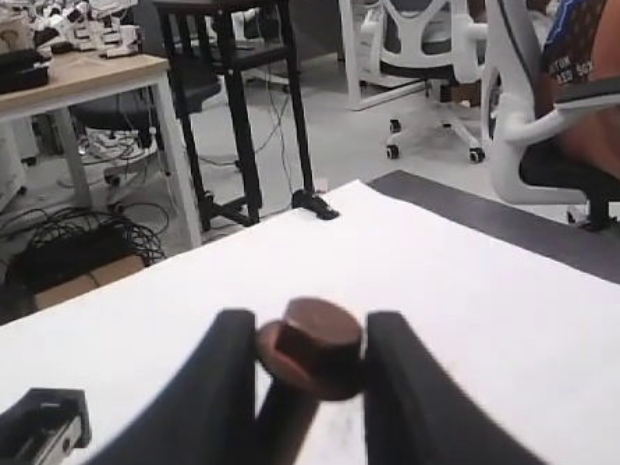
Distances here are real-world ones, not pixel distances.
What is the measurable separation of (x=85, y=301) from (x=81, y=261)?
1489 mm

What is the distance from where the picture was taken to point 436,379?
94 mm

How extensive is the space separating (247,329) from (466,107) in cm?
320.9

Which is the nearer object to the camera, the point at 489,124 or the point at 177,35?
the point at 489,124

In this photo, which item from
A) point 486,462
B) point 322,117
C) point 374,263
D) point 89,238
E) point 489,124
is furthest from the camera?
point 322,117

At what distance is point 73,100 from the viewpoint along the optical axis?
5.405ft

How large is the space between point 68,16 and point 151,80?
0.464m

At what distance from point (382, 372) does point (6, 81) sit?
1766 mm

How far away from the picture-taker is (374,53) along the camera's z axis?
295.8 centimetres

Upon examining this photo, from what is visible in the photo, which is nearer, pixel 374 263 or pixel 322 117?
pixel 374 263

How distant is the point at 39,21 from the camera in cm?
202.1

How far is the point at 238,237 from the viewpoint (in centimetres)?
77.3

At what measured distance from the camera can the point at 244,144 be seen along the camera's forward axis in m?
2.218

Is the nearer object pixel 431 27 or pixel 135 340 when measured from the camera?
pixel 135 340

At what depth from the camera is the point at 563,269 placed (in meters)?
0.625

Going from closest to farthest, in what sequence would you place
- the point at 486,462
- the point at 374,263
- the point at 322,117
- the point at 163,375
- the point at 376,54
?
the point at 486,462 < the point at 163,375 < the point at 374,263 < the point at 376,54 < the point at 322,117

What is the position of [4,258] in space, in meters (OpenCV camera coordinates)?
(-0.996, 0.081, 2.267)

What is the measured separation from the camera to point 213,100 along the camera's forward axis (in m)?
2.958

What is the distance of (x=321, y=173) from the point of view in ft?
9.531

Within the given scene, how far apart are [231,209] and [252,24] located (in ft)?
2.261

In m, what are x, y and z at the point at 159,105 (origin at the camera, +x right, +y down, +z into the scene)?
(-0.406, -0.344, 1.826)

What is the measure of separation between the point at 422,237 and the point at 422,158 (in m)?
2.250

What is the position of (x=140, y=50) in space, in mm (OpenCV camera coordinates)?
(-503, -537, 1990)
